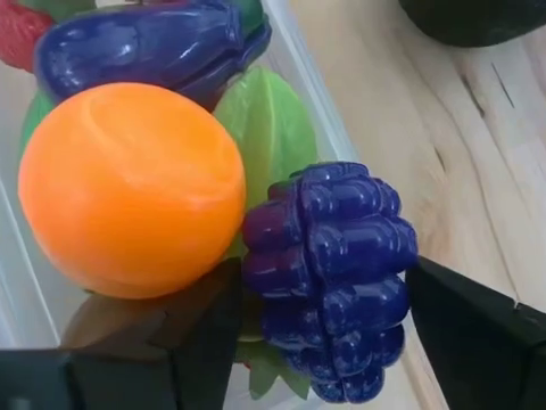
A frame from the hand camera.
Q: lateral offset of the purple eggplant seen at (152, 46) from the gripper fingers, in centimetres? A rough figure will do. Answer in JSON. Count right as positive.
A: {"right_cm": -5}
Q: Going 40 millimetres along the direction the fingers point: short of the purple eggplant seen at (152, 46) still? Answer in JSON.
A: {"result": false}
